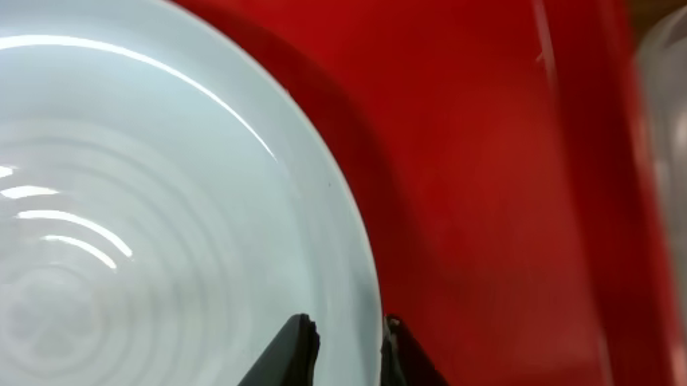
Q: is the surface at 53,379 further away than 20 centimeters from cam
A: no
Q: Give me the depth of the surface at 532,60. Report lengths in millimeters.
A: 123 millimeters
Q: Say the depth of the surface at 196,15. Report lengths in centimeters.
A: 11.9 centimeters
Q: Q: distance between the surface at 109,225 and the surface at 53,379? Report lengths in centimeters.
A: 4.6 centimeters
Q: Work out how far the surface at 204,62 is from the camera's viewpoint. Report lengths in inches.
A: 4.5 inches
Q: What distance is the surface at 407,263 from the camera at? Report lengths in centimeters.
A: 12.7 centimeters
